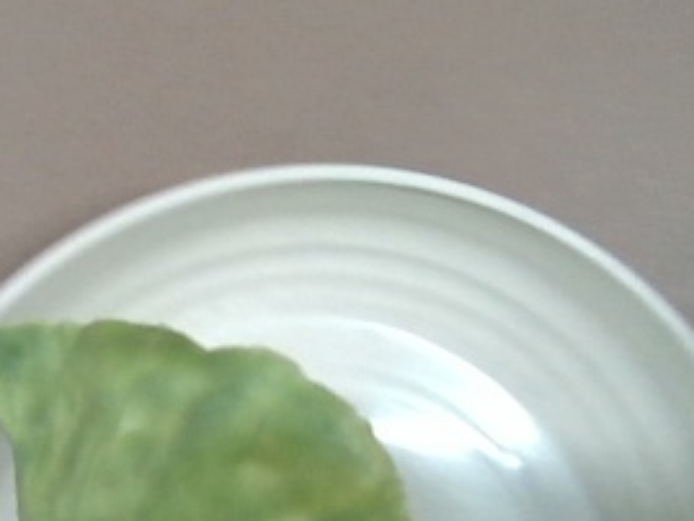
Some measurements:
Prompt: From where this photo was taken, how far away is pixel x=96, y=398?
A. 9 inches B. 5 inches
Response: B

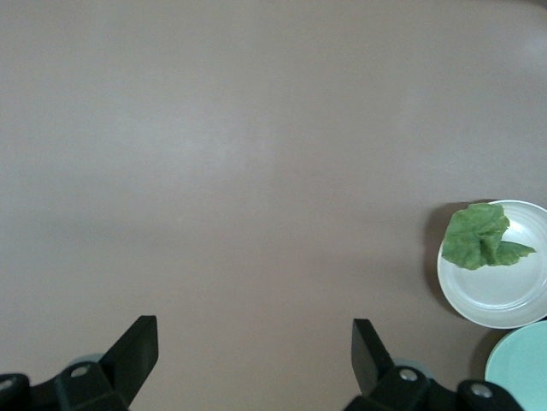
Prompt: From where this photo was taken, how far away is the lettuce at x=479, y=239?
A. 11 inches B. 20 inches C. 3 inches D. 6 inches
Response: B

